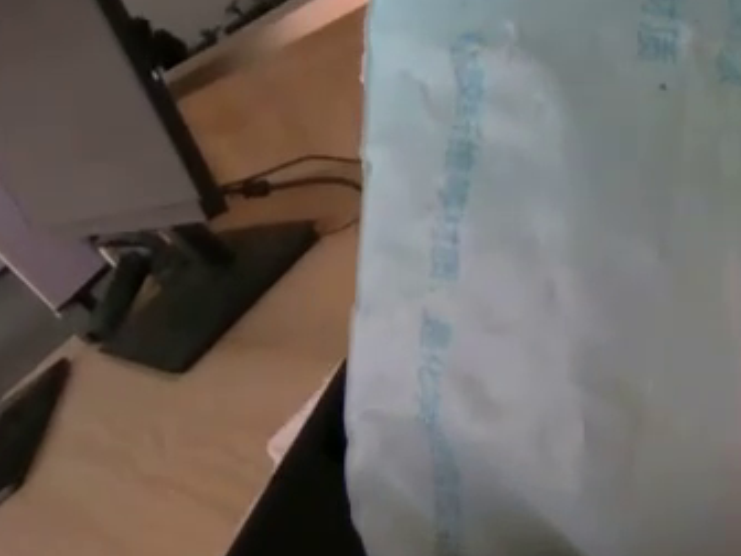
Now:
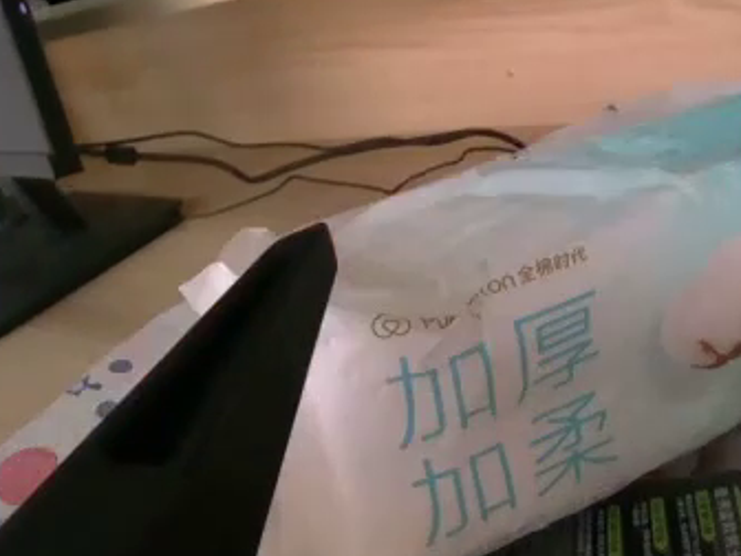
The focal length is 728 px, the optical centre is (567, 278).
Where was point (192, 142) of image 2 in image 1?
[312, 165]
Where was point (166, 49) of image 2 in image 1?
[274, 85]
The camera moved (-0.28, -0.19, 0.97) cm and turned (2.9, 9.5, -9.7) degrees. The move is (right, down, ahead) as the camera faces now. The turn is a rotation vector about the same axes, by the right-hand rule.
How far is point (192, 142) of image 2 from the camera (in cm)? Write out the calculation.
Same point in image 1: (312, 165)
Lens distortion: small
Corrected for the turn = (312, 165) rotated by (-2.9, -9.5, 9.7) degrees = (192, 141)
Shift in y = 141 - 142 = -1 px, too small to triangulate
Depth by eye ~ 75.1 cm
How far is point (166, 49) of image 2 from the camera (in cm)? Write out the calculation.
Same point in image 1: (274, 85)
Lens distortion: small
Corrected for the turn = (274, 85) rotated by (-2.9, -9.5, 9.7) degrees = (166, 50)
Shift in y = 50 - 49 = 1 px, too small to triangulate
Depth by eye ~ 67.6 cm
